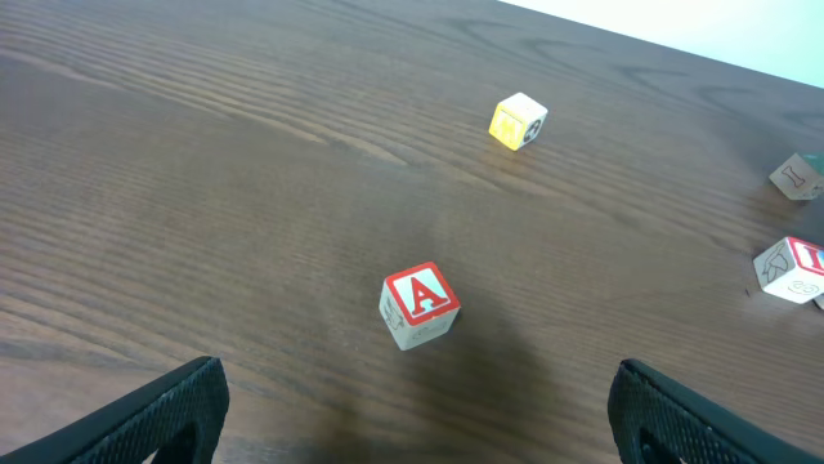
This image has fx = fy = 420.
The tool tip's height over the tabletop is 0.115 m.
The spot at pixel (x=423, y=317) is 0.030 m above the tabletop.
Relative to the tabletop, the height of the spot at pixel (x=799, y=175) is 0.019 m.
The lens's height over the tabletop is 0.210 m.
